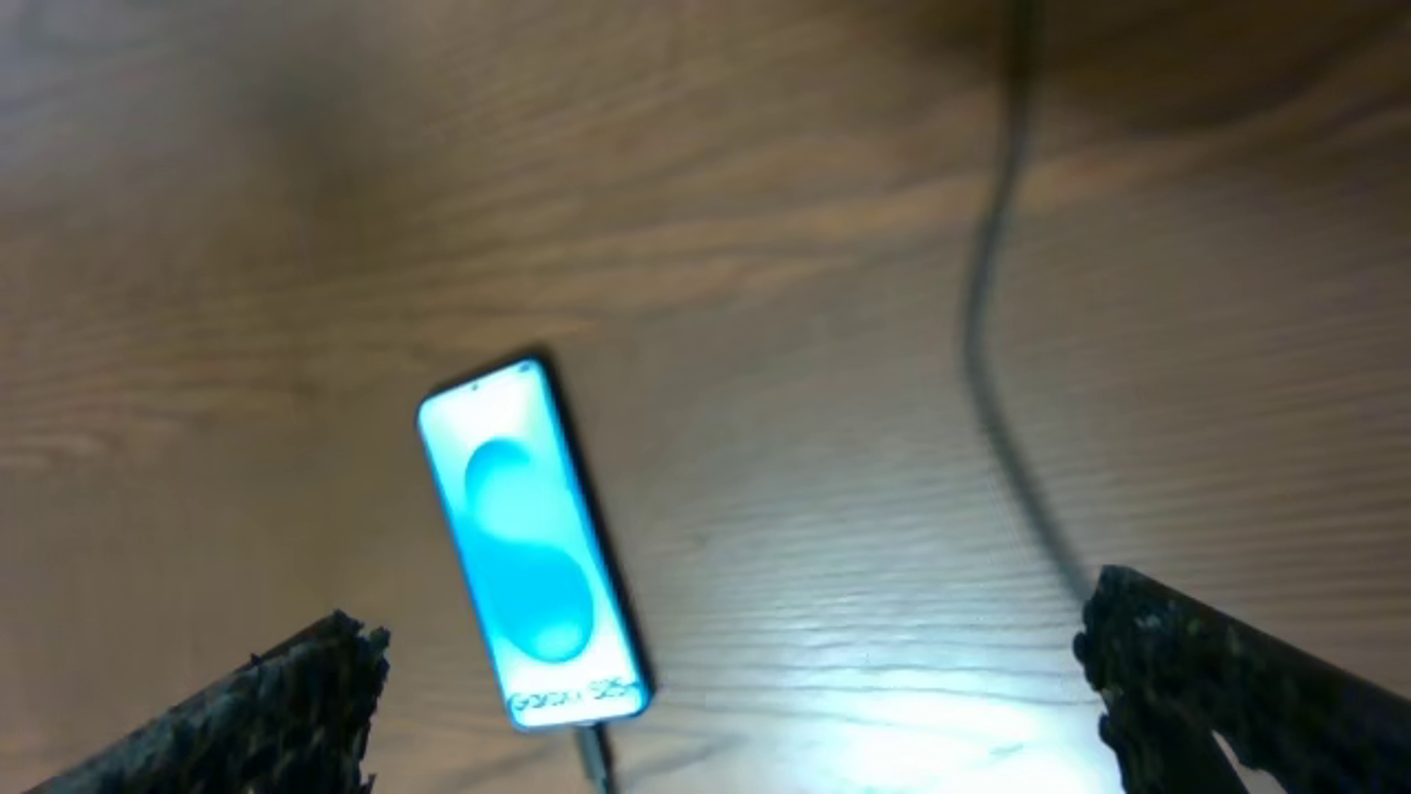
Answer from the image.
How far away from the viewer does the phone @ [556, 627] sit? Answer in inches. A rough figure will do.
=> Maybe 12 in.
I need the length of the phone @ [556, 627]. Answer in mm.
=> I'd say 158 mm.
